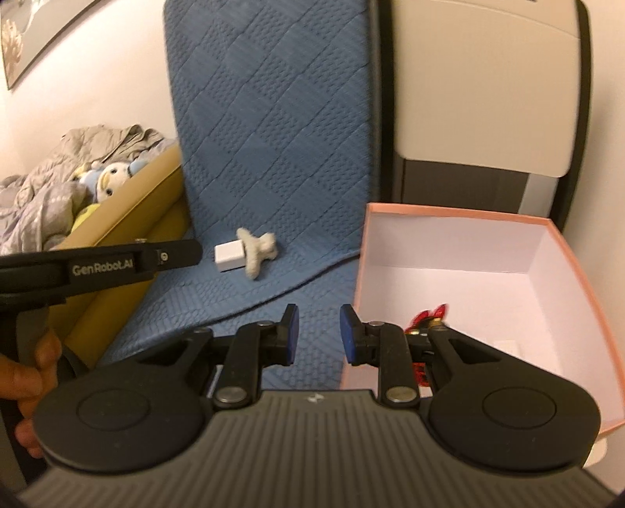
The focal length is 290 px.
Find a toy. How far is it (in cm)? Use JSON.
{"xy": [263, 247], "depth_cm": 48.5}
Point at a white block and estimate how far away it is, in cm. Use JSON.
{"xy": [229, 254], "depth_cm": 48.4}
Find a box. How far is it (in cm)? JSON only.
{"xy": [515, 288], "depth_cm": 39.1}
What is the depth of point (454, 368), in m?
0.062
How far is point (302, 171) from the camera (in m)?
0.452
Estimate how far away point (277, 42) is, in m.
0.349
